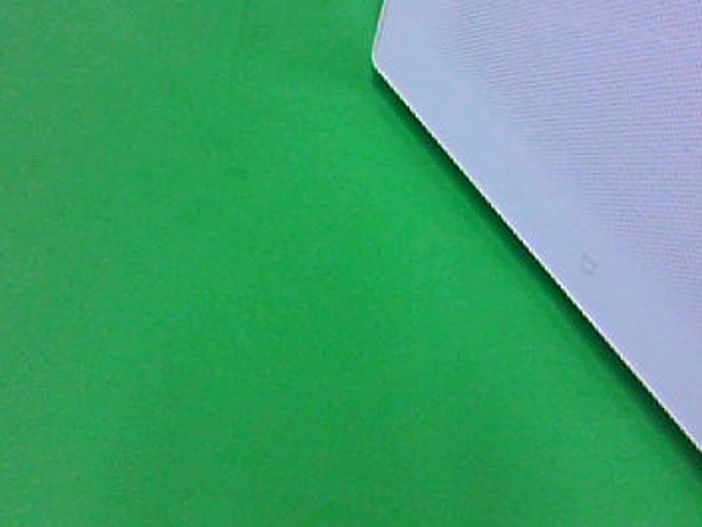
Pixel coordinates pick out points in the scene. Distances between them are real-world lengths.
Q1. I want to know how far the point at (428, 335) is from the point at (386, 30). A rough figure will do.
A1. 17cm.

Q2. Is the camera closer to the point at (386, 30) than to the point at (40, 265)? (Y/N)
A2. N.

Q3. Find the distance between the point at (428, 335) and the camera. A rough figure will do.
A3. 44cm.

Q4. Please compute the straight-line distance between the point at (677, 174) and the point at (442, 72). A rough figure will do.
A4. 15cm.

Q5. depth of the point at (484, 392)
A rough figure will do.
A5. 43cm.

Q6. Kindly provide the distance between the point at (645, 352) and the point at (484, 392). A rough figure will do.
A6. 7cm.

